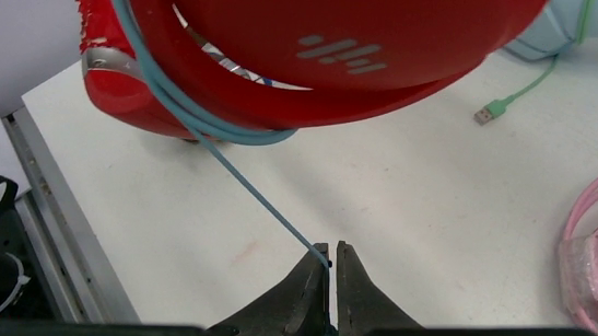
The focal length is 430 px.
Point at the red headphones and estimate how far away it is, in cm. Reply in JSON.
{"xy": [373, 23], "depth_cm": 7.5}
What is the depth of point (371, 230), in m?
0.363
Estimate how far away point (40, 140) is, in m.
0.511
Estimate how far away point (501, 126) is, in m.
0.394
